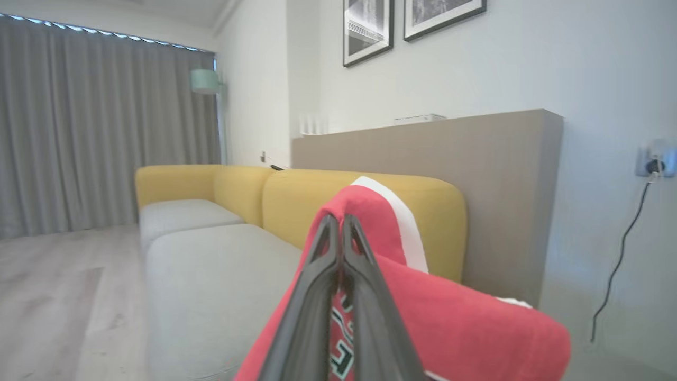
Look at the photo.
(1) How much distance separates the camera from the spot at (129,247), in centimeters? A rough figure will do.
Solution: Around 206 cm.
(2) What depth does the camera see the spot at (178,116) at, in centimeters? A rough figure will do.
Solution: Close to 302 cm.
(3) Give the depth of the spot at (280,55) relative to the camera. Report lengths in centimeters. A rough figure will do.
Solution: Somewhere near 187 cm.
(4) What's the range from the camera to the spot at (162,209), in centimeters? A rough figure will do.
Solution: About 190 cm.
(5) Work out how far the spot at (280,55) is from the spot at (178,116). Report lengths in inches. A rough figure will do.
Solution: Somewhere around 74 in.
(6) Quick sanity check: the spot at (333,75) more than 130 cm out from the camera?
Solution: Yes.
